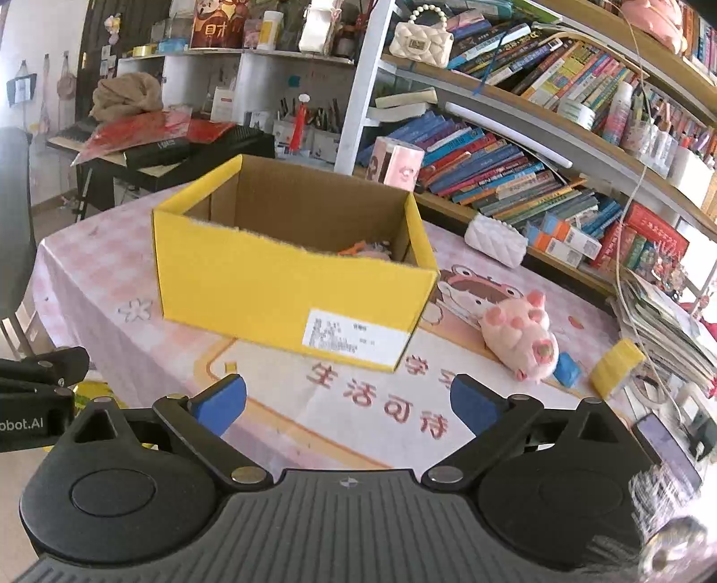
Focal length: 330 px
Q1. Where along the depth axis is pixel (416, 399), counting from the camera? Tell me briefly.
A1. The scene depth at pixel (416, 399) is 11.5 inches.

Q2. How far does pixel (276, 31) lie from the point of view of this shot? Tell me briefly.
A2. The distance between the lens and pixel (276, 31) is 26.7 inches.

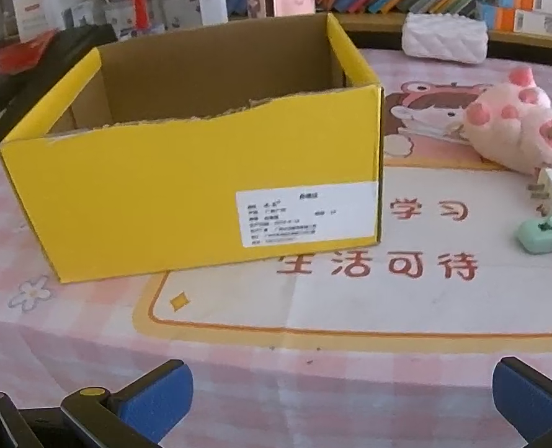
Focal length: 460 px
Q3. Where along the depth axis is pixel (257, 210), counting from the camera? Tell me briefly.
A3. The scene depth at pixel (257, 210) is 11.3 inches.

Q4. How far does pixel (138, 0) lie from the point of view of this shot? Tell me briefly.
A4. The distance between the lens and pixel (138, 0) is 28.1 inches.

